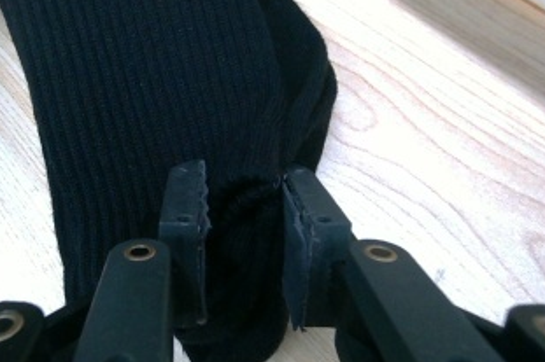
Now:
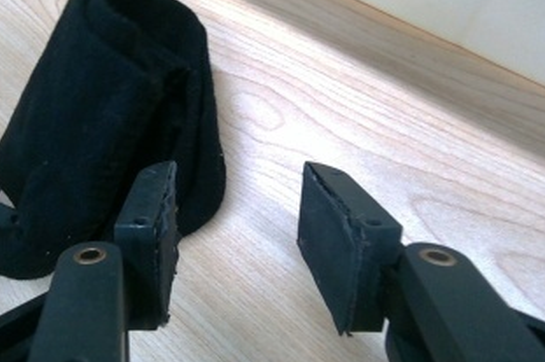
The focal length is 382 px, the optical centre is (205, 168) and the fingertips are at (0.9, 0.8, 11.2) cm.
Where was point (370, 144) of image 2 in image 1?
[482, 163]
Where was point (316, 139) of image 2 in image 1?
[414, 148]
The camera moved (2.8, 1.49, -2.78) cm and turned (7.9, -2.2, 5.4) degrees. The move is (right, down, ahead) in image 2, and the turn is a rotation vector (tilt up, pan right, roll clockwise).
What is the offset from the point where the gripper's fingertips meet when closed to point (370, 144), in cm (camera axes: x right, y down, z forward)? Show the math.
In image 1: (482, 163)
Lens distortion: small
With the camera's turn undone = (482, 163) rotated by (-7.9, 2.2, -5.4) degrees = (507, 189)
Disparity in x = 507 - 370 = 137 px
Pixels from centre = 507 - 205 = 302 px
Depth = (focal length * move right - pixels from centre * move ahead) / disparity = (382 * 2.8 - 302 * (-2.78)) / 137 = (1069.6 - (-839.56)) / 137 = 1909.16 / 137 = 13.9 cm
Right of the camera = (x - centre x) * depth / focal length = (370 - 205) * 13.9 / 382 = 6.0 cm
Down from the camera = (y - centre y) * depth / focal length = (144 - 168) * 13.9 / 382 = -0.9 cm
Offset = (right, down, depth) - fingertips = (6.0, -0.9, 13.9) - (0.9, 0.8, 11.2) = (5.1, -1.7, 2.7) cm
Between the fingers? no
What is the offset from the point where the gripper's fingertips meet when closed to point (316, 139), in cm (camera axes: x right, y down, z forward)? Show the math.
In image 1: (414, 148)
Lens distortion: small
With the camera's turn undone = (414, 148) rotated by (-7.9, 2.2, -5.4) degrees = (433, 180)
Disparity in x = 433 - 316 = 117 px
Pixels from centre = 433 - 205 = 228 px
Depth = (focal length * move right - pixels from centre * move ahead) / disparity = (382 * 2.8 - 228 * (-2.78)) / 117 = (1069.6 - (-633.84)) / 117 = 1703.44 / 117 = 14.6 cm
Right of the camera = (x - centre x) * depth / focal length = (316 - 205) * 14.6 / 382 = 4.2 cm
Down from the camera = (y - centre y) * depth / focal length = (139 - 168) * 14.6 / 382 = -1.1 cm
Offset = (right, down, depth) - fingertips = (4.2, -1.1, 14.6) - (0.9, 0.8, 11.2) = (3.3, -1.9, 3.4) cm
Between the fingers? no
